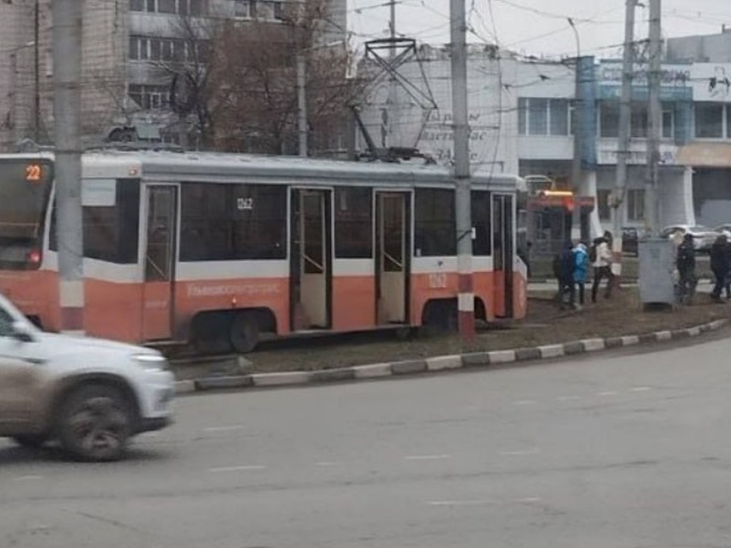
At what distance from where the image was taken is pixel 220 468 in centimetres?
1303

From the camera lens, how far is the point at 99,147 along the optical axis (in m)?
23.6

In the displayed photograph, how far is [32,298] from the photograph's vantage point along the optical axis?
72.0 feet

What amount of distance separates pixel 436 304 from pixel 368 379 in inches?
237

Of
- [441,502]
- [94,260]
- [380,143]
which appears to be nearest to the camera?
[441,502]

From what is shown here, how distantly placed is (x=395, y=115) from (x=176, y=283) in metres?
29.6

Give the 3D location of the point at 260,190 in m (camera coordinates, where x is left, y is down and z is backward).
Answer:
(1.60, -1.28, -24.21)

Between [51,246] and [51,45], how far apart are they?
2.98 m

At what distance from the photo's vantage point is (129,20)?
4881cm

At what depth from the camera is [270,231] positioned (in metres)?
24.3

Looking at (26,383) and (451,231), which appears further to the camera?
(451,231)

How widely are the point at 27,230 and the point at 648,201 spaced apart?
16449 millimetres

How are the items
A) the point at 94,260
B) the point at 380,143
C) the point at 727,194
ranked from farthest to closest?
the point at 727,194, the point at 380,143, the point at 94,260

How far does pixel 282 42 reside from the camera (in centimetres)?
4760

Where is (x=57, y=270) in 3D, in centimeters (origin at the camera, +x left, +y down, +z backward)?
(416, -4, -2130)

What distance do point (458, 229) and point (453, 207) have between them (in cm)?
195

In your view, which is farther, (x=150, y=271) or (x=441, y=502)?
(x=150, y=271)

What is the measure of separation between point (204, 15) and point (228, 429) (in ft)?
124

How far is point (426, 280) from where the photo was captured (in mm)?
27211

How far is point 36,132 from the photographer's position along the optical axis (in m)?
31.8

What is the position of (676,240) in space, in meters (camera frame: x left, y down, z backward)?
(-7.49, -0.80, -38.55)

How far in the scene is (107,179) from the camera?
21.8m

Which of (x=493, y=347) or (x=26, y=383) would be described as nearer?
(x=26, y=383)
